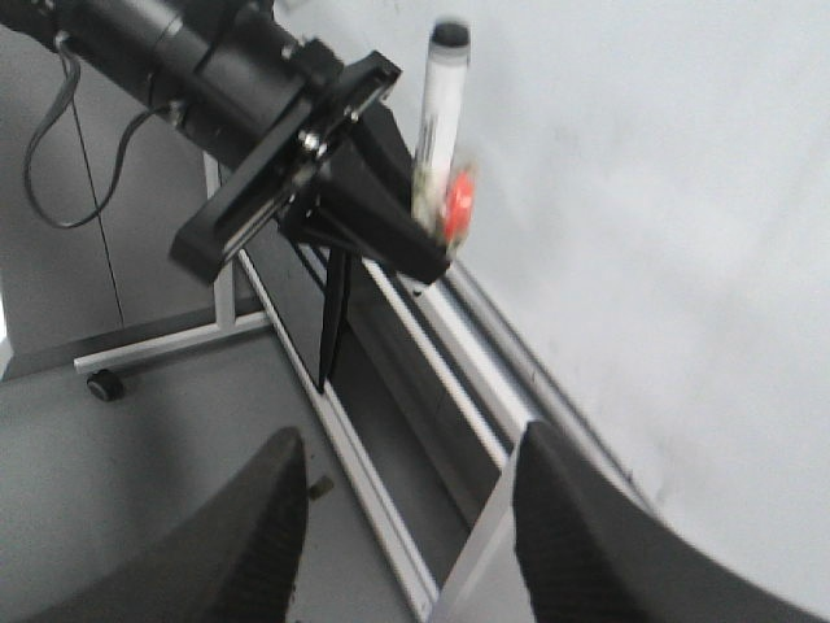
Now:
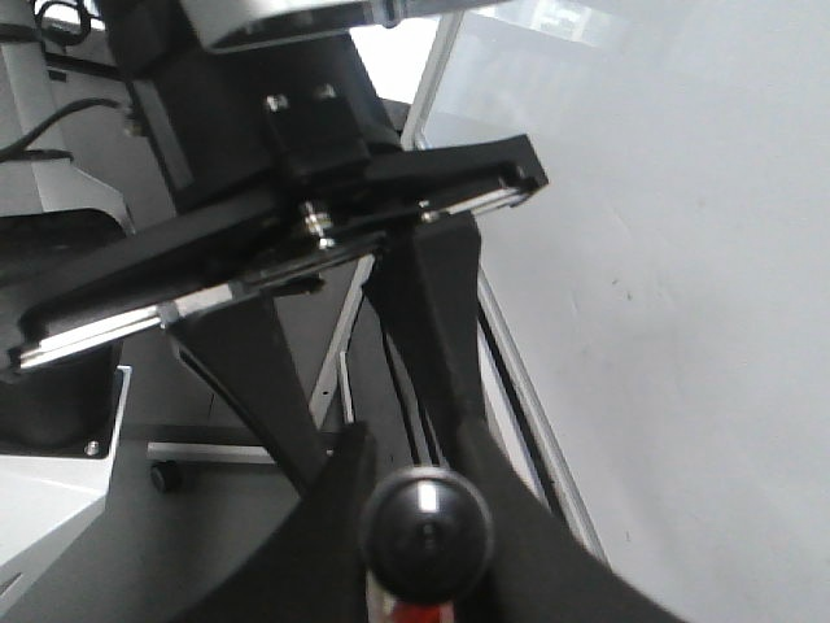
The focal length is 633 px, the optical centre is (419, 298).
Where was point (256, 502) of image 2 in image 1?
[201, 381]
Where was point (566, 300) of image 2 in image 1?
[358, 44]
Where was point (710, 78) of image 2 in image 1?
out of view
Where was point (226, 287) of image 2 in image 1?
moved
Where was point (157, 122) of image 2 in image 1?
moved
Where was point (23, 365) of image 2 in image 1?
moved
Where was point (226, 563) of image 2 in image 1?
[192, 437]
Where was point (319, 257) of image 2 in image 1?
moved
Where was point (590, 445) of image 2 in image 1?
hidden
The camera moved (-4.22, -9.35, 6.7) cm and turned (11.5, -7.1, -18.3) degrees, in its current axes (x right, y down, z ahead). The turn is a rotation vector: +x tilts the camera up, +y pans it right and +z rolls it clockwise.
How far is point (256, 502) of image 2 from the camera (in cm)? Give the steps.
Same point in image 1: (201, 381)
Lens distortion: small
Without the rotation = (201, 381) rotated by (-11.5, 7.1, 18.3) degrees = (243, 446)
Shift in y = 446 − 502 = -56 px
Pixels from centre = 446 − 298 = 148 px
Depth = (focal length × move down − pixels from centre × move ahead) / shift = (633 × (-9.35) − 148 × 6.7) / (-56) = (-5918.55 − 991.6) / (-56) = -6910.15 / (-56) = 123.4 cm
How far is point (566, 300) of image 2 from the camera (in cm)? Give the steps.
Same point in image 1: (358, 44)
Lens distortion: small
Without the rotation = (358, 44) rotated by (-11.5, 7.1, 18.3) degrees = (496, 186)
Shift in y = 186 − 300 = -114 px
Pixels from centre = 186 − 298 = -112 px
Depth = (focal length × move down − pixels from centre × move ahead) / shift = (633 × (-9.35) − (-112) × 6.7) / (-114) = (-5918.55 − (-750.4)) / (-114) = -5168.15 / (-114) = 45.3 cm
